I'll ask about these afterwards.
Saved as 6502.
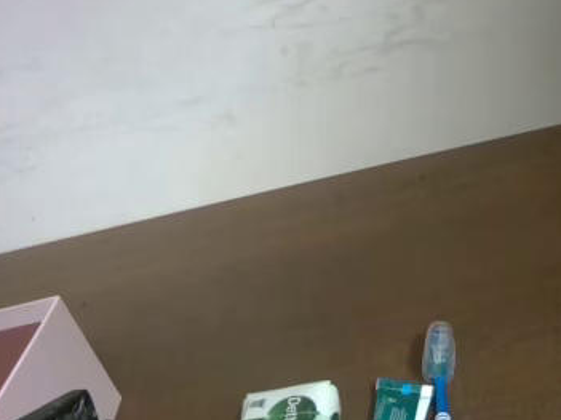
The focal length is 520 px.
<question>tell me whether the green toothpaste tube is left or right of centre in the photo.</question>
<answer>Right.</answer>
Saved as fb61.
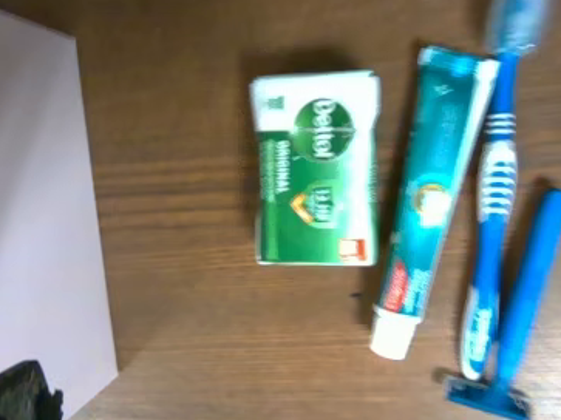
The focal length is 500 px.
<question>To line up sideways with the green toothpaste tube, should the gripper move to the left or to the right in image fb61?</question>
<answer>Right.</answer>
